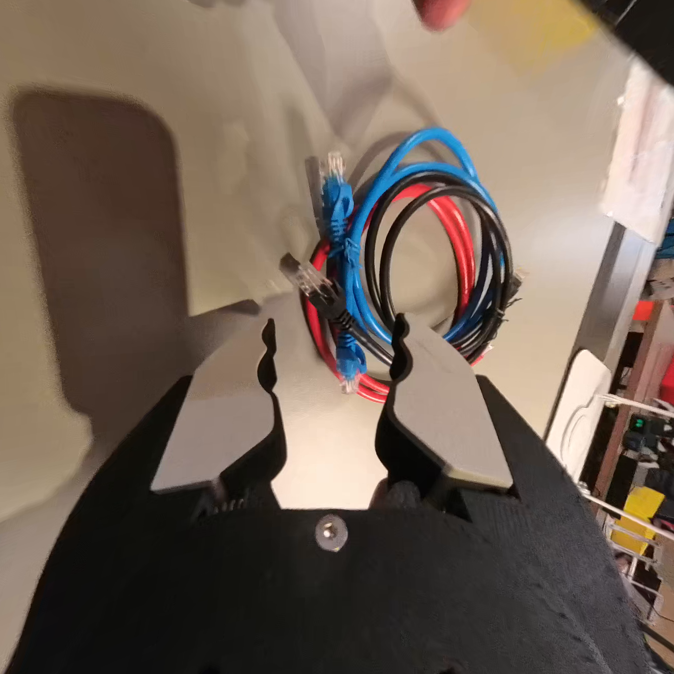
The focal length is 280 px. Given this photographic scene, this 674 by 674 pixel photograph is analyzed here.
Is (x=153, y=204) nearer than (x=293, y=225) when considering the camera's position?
Yes

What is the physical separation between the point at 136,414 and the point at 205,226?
90 mm

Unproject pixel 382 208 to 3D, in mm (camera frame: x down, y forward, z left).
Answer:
(-73, 160, -26)

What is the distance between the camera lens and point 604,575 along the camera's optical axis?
48mm

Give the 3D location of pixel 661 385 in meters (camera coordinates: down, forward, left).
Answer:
(0.240, 1.406, -1.615)

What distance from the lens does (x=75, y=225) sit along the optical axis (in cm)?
10.7

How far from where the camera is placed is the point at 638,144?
367 mm

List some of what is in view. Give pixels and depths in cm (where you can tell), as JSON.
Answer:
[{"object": "black plug", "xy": [314, 286], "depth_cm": 13.4}, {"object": "cords", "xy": [412, 262]}]

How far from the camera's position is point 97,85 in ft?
0.342

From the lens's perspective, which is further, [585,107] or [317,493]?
[585,107]

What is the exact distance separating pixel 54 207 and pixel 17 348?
0.054m

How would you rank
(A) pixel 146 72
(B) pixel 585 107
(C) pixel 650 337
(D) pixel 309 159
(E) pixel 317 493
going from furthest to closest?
(C) pixel 650 337, (B) pixel 585 107, (E) pixel 317 493, (D) pixel 309 159, (A) pixel 146 72

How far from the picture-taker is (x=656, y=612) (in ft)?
4.217

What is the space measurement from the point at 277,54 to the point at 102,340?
0.153 metres

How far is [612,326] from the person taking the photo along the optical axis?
427 millimetres

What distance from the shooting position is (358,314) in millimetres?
158

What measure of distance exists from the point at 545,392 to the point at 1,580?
453 millimetres

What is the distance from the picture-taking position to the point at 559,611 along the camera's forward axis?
41 millimetres
